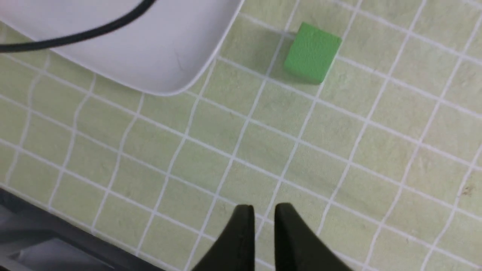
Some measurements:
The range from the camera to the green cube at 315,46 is 25cm.
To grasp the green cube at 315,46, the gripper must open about 3cm.
